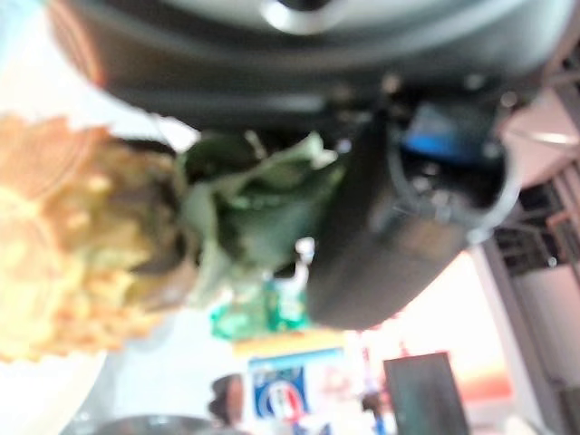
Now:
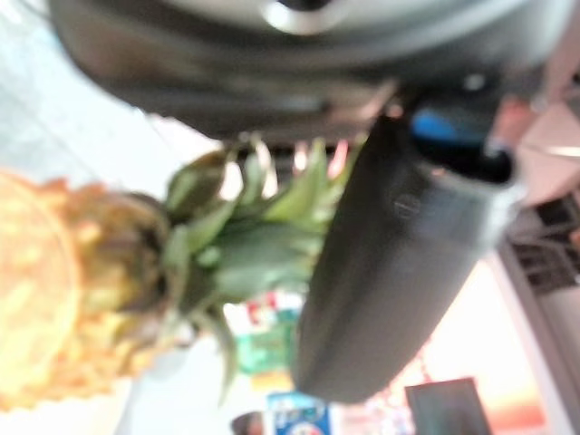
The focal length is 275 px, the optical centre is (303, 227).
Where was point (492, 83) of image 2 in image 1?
on the gripper
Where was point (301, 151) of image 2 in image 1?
hidden
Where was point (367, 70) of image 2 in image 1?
on the gripper
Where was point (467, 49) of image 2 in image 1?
on the gripper
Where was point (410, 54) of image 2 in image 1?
on the gripper
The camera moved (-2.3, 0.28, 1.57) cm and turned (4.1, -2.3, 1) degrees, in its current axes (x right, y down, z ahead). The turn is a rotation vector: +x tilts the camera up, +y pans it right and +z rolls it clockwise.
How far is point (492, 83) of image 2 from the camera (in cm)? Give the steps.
Same point in image 1: it moves with the camera, so can't triangulate
Depth: about 5.0 cm
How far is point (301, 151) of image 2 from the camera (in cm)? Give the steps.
Same point in image 1: hidden, so can't triangulate
Depth: about 11.9 cm
